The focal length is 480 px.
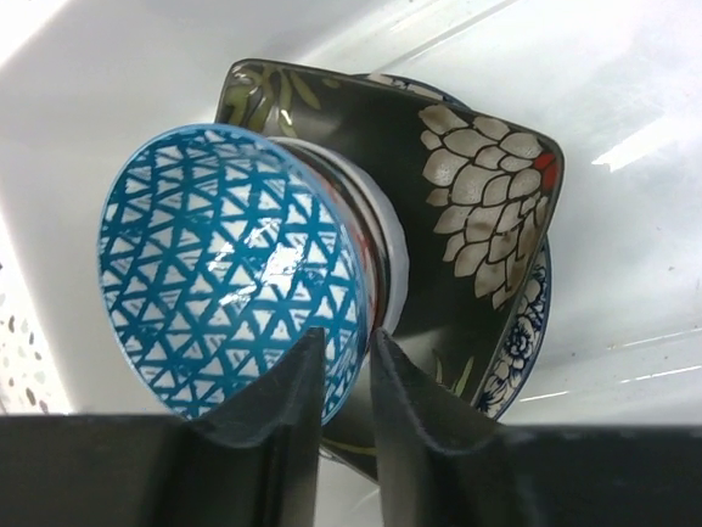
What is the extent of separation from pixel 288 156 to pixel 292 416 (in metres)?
0.106

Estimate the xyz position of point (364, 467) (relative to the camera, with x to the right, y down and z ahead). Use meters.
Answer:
(0.007, 0.110, 0.254)

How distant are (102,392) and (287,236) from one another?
148 millimetres

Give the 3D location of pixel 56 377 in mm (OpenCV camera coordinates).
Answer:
(-154, 60, 245)

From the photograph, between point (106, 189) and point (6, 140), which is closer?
point (6, 140)

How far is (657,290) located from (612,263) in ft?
0.086

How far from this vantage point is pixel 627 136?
249 mm

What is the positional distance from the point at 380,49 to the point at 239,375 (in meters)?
0.210

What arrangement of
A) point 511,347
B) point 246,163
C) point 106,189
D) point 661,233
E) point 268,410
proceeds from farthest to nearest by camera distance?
point 106,189 > point 661,233 > point 511,347 > point 246,163 > point 268,410

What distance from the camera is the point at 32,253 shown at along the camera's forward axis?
25.1cm

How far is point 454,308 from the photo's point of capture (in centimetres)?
24.1

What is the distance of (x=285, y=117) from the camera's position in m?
0.271

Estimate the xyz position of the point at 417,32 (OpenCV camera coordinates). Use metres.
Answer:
(0.039, -0.136, 0.284)

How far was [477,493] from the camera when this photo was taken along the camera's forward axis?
0.033m

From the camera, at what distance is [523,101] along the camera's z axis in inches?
10.52

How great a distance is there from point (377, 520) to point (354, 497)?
0.028 metres

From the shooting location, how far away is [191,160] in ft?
0.582

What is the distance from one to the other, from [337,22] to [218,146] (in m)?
0.166

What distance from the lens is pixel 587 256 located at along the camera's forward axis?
0.869 ft

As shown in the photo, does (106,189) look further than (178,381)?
Yes

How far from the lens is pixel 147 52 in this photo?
0.818ft

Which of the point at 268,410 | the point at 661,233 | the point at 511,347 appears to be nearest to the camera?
the point at 268,410

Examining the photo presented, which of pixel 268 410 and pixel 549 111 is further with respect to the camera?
pixel 549 111
